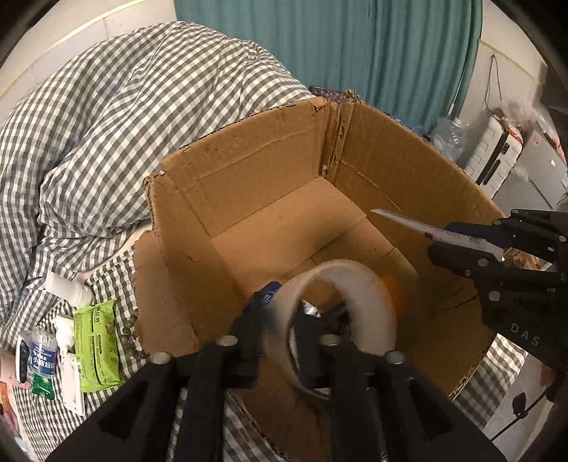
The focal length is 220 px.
What's the 3D distance point (395, 199) to point (164, 238)?
1. 40.2 cm 2. 16.5 cm 3. 62.8 cm 4. 25.7 cm
=> 4
Distance from point (263, 228) to point (253, 207)?
1. 3.4 cm 2. 6.3 cm 3. 1.8 cm
=> 1
How far off is point (426, 119) from point (174, 316)?
1. 645.8 cm 2. 213.3 cm 3. 1123.8 cm 4. 371.1 cm
=> 2
Is point (395, 199) in excess of 40 cm from the lens?
1. No 2. Yes
=> 1
Which of these is closer to the viewer: point (174, 316) or point (253, 207)?
1. point (253, 207) 2. point (174, 316)
=> 2
How far is point (263, 228) from me, looking through this camera?
1. 8.1 cm 2. 30.7 cm 3. 15.7 cm
=> 2
Estimate the distance from the camera to point (241, 141).
1. 21.5 cm 2. 9.9 cm 3. 2.1 cm 4. 4.6 cm
=> 1
